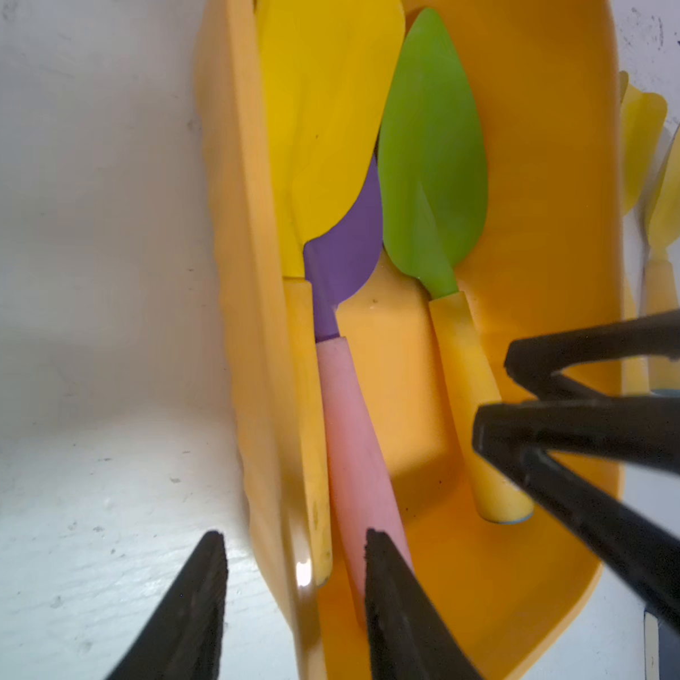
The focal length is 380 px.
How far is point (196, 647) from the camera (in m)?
0.070
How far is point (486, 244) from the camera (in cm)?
20.0
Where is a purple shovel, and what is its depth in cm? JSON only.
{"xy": [343, 253], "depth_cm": 15.6}
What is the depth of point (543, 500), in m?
0.111
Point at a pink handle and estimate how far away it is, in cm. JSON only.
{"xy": [365, 506], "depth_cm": 14.0}
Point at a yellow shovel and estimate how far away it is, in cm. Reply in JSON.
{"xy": [328, 43], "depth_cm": 13.7}
